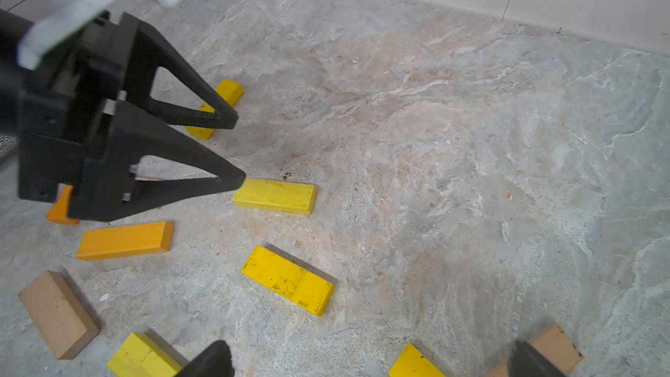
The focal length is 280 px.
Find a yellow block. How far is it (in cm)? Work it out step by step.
Location: (306, 289)
Endpoints: (249, 257), (327, 301)
Size in the image = √((327 − 249)² + (301 − 257)²) = 90 px
True size ≈ 9.3 cm
Depth = focal length × true size / size in the image = 280 × 9.3 / 90 = 28.9 cm
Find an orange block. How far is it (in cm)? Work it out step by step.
Location: (148, 238)
Endpoints: (79, 246), (171, 235)
Size in the image = √((171 − 79)² + (246 − 235)²) = 93 px
True size ≈ 9.9 cm
Depth = focal length × true size / size in the image = 280 × 9.9 / 93 = 29.8 cm
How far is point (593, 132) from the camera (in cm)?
35.6
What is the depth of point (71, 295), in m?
0.296
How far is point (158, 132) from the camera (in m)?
0.150
